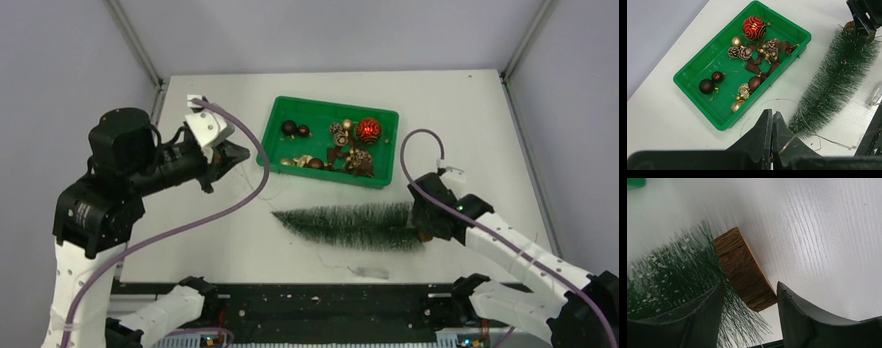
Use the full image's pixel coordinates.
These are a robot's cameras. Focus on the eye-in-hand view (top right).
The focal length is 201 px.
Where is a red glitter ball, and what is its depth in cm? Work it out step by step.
Pixel: (754, 28)
Endpoints: (754, 16), (754, 40)
Size in the image = 40 − 16 = 24 px
Physical size ≈ 7.4 cm
Depth = focal length × physical size / size in the image = 201 × 7.4 / 24 = 62.0 cm
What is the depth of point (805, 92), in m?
0.568
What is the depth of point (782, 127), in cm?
10.8
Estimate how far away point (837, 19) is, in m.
0.644
